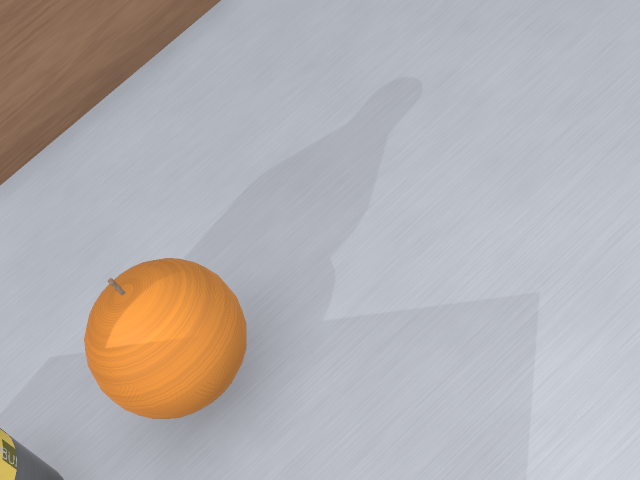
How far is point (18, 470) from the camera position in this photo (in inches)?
17.18

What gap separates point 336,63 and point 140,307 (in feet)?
0.86

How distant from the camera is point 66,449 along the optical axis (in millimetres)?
490

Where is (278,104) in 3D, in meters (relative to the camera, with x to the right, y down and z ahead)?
(-0.028, -0.090, 0.617)

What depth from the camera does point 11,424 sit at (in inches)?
20.73

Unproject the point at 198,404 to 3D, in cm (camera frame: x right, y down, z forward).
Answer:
(-5.7, 7.7, 43.4)

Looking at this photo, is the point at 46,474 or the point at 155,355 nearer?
the point at 155,355

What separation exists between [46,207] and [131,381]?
295 mm

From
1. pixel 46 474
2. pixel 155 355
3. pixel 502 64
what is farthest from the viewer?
pixel 502 64

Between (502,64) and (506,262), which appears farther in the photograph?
(502,64)

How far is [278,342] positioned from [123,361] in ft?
0.28

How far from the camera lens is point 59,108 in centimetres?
73.6

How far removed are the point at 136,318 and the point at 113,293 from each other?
0.02m

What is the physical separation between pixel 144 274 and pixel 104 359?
4.3 cm

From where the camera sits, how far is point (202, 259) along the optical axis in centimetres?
54.4

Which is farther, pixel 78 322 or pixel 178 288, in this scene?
pixel 78 322

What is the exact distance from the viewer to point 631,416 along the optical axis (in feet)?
1.15

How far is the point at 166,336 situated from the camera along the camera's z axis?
0.41 metres

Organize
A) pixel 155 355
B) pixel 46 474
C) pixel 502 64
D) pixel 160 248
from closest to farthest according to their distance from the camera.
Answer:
pixel 155 355 < pixel 46 474 < pixel 502 64 < pixel 160 248

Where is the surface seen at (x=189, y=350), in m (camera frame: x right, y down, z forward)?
(-0.059, 0.050, 0.417)

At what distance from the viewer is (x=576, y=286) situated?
40.2 centimetres

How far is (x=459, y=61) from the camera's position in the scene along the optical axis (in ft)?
1.81

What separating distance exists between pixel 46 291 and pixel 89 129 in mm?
173
